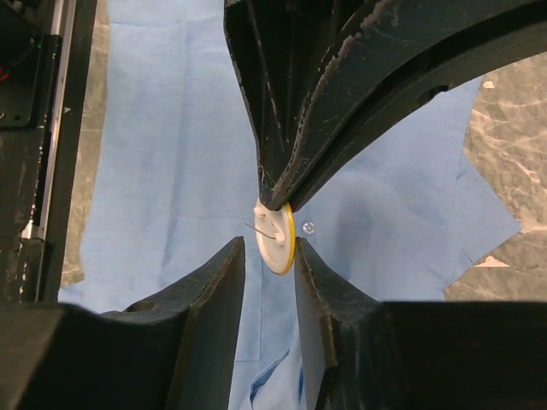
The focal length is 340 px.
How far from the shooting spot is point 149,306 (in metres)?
0.076

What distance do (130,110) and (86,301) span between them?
198 millimetres

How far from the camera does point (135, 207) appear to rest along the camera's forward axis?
329mm

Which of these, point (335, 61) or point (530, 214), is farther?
point (530, 214)

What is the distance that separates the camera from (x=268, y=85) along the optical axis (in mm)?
113

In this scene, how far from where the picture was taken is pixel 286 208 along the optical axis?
0.464ft

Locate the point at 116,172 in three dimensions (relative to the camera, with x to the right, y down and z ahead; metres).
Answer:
(-0.167, -0.032, 0.344)

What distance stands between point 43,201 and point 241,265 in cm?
33.0

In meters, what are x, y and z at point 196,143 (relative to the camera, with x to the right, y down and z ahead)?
(-0.086, -0.061, 0.346)

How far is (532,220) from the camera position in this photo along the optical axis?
12.04 inches

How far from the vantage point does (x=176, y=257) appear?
0.315 m

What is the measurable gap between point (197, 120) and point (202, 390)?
31.4 cm

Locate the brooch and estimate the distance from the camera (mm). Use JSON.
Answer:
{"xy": [275, 237], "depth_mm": 151}

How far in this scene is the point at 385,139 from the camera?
32.3 centimetres

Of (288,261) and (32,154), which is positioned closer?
(288,261)

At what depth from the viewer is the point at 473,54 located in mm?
73

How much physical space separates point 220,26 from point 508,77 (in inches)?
12.09

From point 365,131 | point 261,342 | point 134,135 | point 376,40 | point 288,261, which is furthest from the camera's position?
point 134,135
